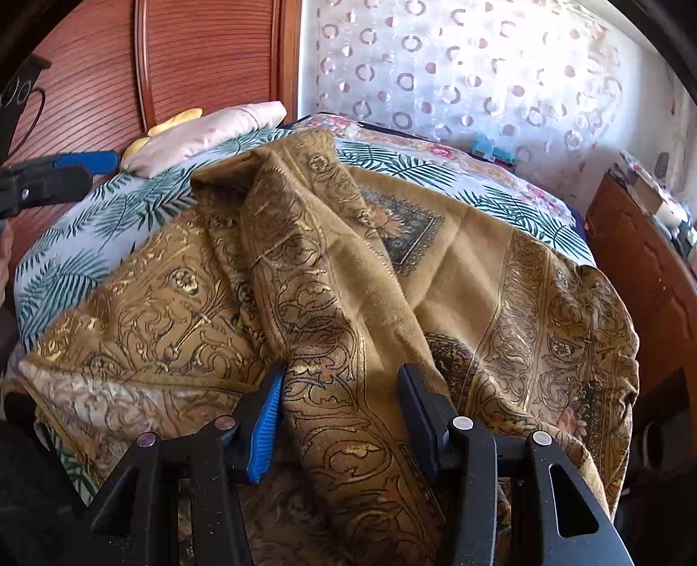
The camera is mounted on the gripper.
How do the surface at x=524, y=142 and the surface at x=375, y=140 compare, which is closer to the camera? Closer: the surface at x=375, y=140
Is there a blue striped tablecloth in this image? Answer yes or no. no
Could you tell me how far apart the surface at x=214, y=432 and the surface at x=285, y=334 really are? Looks like 5.5 cm.
What distance separates the golden patterned cloth @ x=345, y=282 from the camera? Answer none if you can't see it. Around 12.6 cm.
